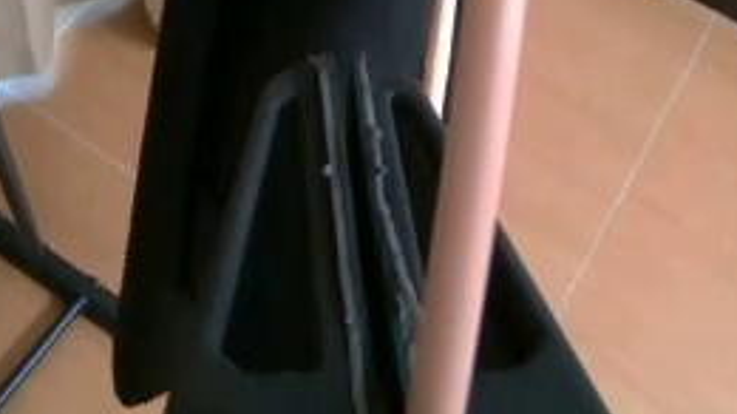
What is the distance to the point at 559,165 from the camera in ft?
4.413

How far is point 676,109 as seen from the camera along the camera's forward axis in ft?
4.654

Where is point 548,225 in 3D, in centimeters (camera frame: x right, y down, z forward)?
(24.2, 2.1, 129.9)

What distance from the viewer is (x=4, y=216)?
116.1cm

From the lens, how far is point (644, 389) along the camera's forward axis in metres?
1.210

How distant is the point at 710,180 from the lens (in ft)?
4.495

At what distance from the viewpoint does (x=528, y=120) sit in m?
1.381

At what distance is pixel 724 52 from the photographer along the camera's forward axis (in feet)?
4.870

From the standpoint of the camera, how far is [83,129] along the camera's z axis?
1.258 m

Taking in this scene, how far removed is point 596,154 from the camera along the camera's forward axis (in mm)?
1364
